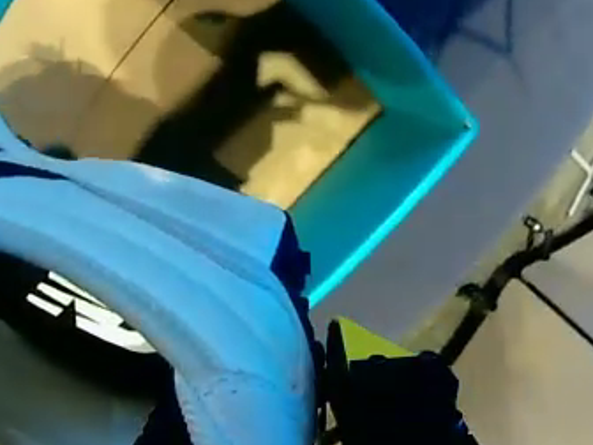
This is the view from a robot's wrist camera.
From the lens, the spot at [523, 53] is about thirty-three centimetres away.
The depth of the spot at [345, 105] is thirty-three centimetres.
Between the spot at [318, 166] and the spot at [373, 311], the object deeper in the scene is the spot at [373, 311].
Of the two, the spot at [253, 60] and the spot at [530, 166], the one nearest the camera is the spot at [253, 60].
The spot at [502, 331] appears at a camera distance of one hundred thirty-two centimetres.
